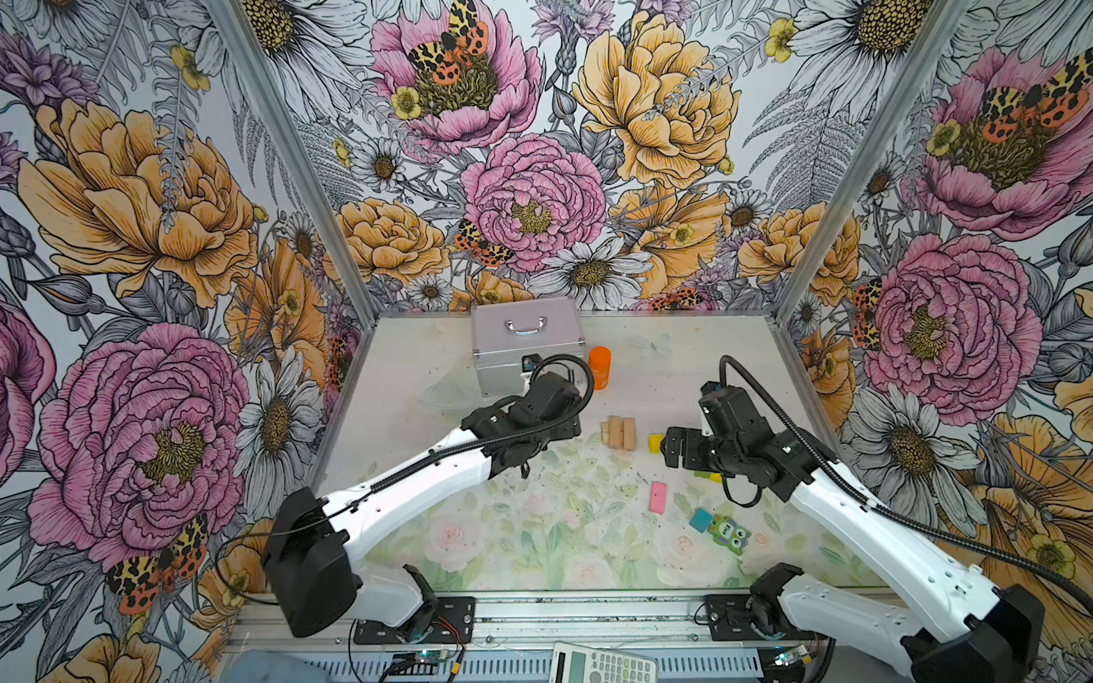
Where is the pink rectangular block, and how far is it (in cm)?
(658, 493), 90.7 cm
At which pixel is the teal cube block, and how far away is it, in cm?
(699, 519), 86.6 cm
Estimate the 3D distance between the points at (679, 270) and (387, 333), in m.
0.81
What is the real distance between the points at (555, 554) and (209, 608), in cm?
57.5
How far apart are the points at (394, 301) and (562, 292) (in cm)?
48.6
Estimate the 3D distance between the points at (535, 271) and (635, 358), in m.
0.35
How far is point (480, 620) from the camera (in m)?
0.77
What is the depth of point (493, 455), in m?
0.53
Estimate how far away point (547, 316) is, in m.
1.00
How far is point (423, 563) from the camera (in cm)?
82.2
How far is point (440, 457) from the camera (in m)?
0.50
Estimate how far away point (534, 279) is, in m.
1.19
